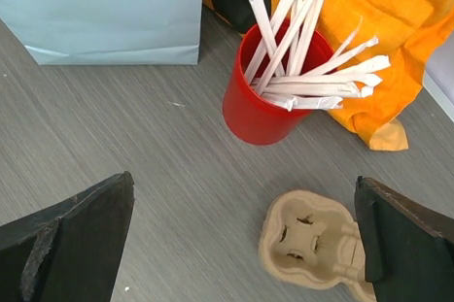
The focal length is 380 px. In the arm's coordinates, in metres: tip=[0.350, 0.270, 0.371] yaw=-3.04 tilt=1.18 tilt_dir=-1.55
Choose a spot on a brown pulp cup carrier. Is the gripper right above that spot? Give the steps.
Brown pulp cup carrier: at (311, 249)
Spot straight below the gripper: (197, 232)
Offset right in the image ~ 0.142 m
Offset up in the image ~ -0.019 m
Image right, in the arm's axes = (cos(yaw), sin(yaw)) = (cos(-3.04), sin(-3.04)) = (-0.995, -0.101)
Image up, in the arm's axes = (-sin(yaw), cos(yaw)) = (0.101, -0.995)
Move = offset right * image right + offset up * image up = 0.142 * (-0.995, -0.101) + (-0.019) * (0.101, -0.995) = (-0.143, 0.005) m
Goal = tip + move = (0.350, 0.270) + (-0.143, 0.005) = (0.207, 0.275) m
Length of the move = sqrt((-0.143)**2 + 0.005**2) = 0.143 m
Lined up (within 0.02 m)? 0.143 >= 0.02, so no
